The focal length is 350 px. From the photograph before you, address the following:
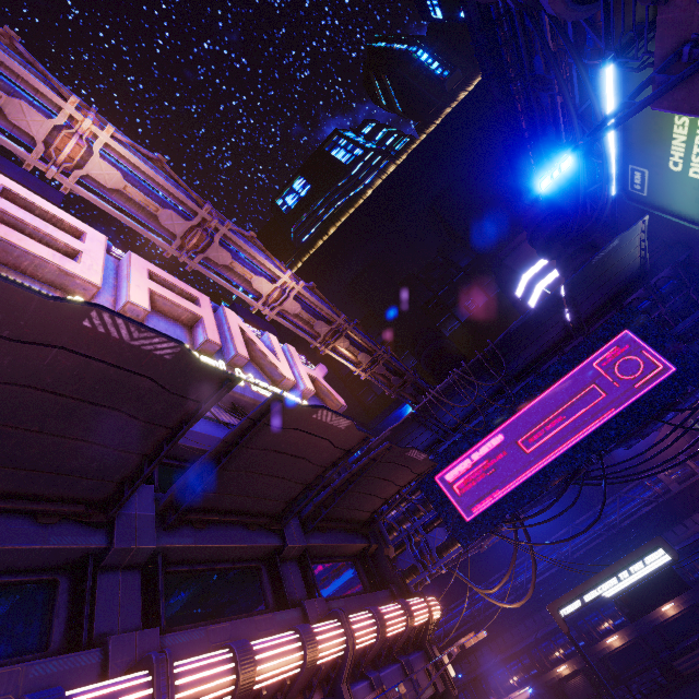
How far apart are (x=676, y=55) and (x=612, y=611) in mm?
40136

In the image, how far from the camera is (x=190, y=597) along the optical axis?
8211mm

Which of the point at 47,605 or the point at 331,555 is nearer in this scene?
the point at 47,605

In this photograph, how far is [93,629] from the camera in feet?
20.6

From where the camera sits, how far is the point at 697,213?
1419cm

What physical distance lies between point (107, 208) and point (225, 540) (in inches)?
502

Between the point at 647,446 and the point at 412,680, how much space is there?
4314 centimetres

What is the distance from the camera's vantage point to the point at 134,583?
23.9ft

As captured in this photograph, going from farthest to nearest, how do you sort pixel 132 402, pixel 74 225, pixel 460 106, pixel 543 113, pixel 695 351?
pixel 460 106, pixel 543 113, pixel 695 351, pixel 74 225, pixel 132 402

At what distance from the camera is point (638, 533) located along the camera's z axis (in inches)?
1252

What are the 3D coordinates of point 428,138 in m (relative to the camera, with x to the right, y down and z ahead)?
(17.54, -46.83, 77.44)

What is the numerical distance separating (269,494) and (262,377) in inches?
233

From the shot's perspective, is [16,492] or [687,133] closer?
[16,492]

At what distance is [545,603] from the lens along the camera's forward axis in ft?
116

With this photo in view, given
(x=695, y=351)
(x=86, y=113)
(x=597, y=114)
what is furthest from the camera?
(x=695, y=351)

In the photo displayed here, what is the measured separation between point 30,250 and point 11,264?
556 mm

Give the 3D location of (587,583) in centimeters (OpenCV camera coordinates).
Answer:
(962, 949, 1416)

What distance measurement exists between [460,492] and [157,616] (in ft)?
49.6

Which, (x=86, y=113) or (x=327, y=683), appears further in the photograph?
(x=86, y=113)

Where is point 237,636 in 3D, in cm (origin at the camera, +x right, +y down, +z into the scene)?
(-246, 630, 768)

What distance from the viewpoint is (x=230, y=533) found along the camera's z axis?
9.45 meters

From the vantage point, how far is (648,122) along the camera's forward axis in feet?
42.6

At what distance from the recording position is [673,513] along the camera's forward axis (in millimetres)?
32875
